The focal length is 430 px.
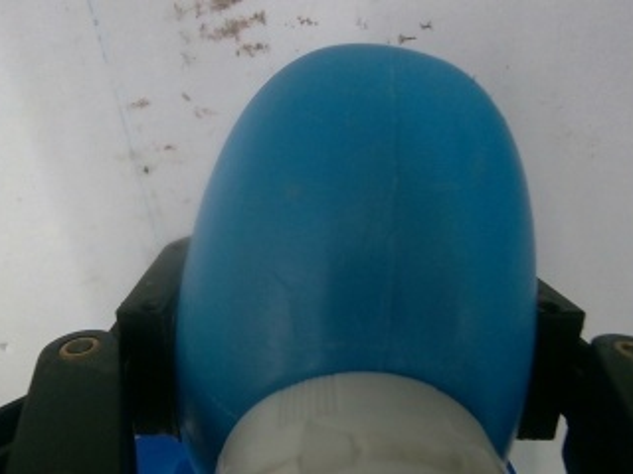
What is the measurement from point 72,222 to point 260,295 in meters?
0.203

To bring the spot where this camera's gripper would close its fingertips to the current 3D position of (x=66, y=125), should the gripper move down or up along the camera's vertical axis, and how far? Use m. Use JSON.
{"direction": "up", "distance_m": 0.065}

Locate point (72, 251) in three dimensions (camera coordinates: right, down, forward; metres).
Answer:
(-0.138, 0.008, 0.231)

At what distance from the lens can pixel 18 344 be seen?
0.244m

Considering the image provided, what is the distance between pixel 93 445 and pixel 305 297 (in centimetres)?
3.4

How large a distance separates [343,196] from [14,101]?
213 millimetres

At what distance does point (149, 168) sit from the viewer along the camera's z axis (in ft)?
0.731

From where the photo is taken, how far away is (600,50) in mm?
217

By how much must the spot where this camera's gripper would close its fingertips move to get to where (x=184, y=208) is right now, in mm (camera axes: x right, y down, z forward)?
(-73, -23, 117)

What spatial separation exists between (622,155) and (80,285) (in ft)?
0.991

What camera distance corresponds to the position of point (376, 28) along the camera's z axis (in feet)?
0.682

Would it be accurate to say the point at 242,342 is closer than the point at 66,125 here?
Yes

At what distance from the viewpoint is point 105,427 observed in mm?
52

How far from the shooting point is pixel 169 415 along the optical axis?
3.00 inches

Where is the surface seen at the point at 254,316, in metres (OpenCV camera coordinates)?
(-0.010, 0.013, 0.067)

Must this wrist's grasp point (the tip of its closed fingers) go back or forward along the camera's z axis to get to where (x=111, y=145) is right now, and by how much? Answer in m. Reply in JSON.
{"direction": "forward", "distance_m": 0.102}

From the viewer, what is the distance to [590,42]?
21.5cm

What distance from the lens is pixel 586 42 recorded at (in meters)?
0.215

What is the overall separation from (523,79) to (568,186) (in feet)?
0.205

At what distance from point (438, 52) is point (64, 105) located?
0.619 ft

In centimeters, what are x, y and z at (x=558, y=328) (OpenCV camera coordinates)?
(4.4, 1.7, 8.2)

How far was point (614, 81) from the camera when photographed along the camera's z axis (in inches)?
8.72

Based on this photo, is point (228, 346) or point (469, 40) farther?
point (469, 40)

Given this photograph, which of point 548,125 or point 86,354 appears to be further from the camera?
point 548,125

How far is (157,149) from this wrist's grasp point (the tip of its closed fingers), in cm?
14.5
